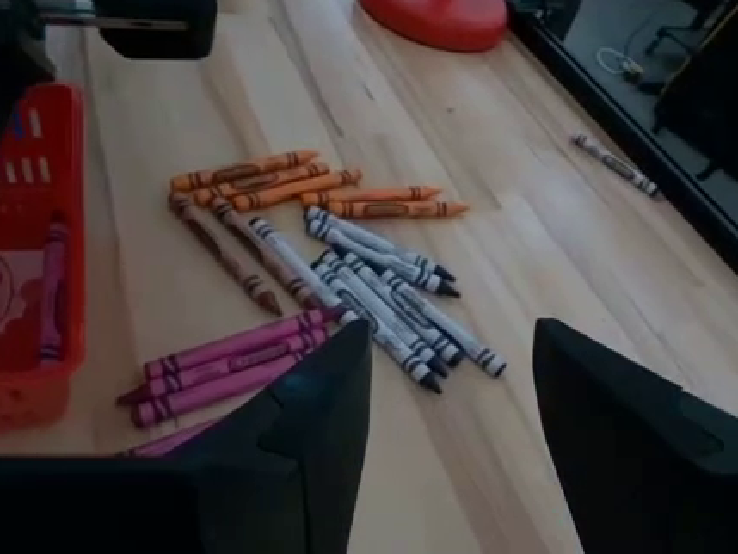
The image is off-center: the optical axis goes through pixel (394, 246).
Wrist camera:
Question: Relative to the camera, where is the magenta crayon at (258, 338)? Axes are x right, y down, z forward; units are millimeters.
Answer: (-64, 40, 249)

